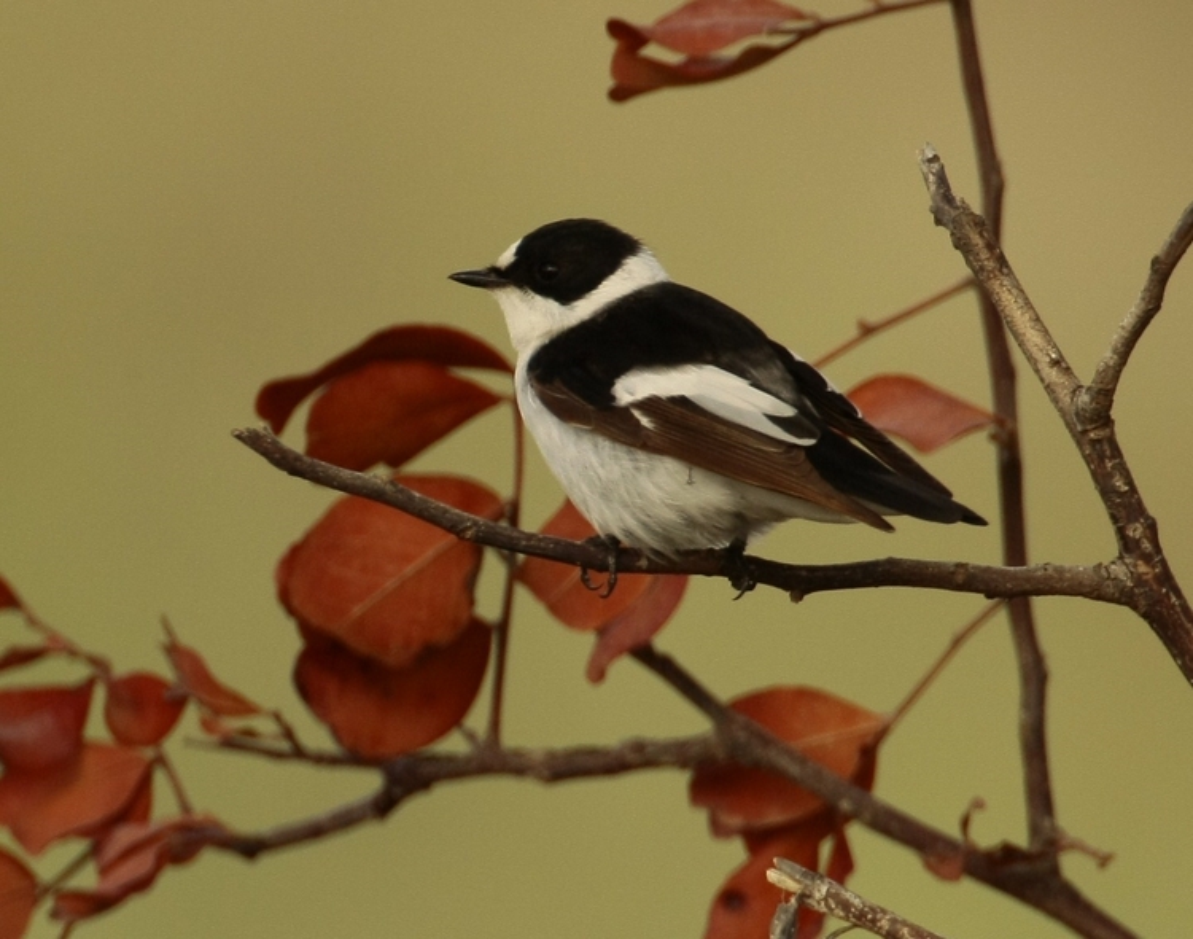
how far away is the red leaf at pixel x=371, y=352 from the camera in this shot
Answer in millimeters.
about 577 mm
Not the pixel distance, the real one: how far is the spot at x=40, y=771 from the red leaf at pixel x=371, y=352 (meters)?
about 0.129 m
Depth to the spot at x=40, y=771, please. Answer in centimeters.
about 57.3 cm
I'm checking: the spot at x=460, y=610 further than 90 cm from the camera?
no
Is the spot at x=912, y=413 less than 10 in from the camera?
no
